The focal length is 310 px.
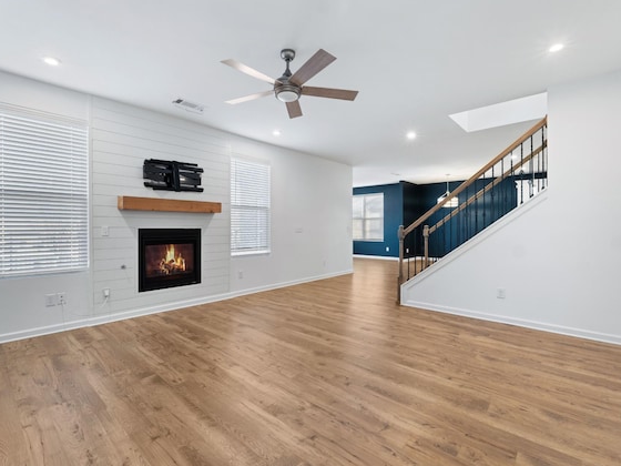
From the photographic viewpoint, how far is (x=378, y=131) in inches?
199

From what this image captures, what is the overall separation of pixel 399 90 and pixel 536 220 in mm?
2182

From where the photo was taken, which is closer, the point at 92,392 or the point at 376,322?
the point at 92,392

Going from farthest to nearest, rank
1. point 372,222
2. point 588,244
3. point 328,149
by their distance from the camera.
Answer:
point 372,222 → point 328,149 → point 588,244

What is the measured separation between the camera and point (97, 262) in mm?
3816

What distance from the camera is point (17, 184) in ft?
10.9

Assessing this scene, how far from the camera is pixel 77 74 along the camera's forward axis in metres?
3.25

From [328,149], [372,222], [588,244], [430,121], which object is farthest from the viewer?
[372,222]

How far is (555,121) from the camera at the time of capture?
3.45 m

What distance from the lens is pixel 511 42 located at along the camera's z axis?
2.66 meters

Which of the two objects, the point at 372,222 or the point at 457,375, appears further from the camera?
the point at 372,222

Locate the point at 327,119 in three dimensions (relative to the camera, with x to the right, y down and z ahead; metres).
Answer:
(0.25, -1.66, 4.50)

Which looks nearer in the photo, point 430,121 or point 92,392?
point 92,392

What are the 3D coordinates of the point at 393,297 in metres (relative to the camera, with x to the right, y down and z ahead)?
(1.39, 1.09, 5.18)

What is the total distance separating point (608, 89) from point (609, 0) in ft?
4.73

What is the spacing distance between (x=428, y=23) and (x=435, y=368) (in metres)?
2.79

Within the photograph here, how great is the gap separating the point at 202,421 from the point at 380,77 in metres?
3.41

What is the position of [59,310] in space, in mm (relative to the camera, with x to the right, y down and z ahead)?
(-2889, 885, 3550)

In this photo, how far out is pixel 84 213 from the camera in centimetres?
374

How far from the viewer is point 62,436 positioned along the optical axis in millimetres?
1767

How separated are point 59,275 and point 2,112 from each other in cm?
182

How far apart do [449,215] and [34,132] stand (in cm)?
535

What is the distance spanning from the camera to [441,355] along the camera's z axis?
9.41ft
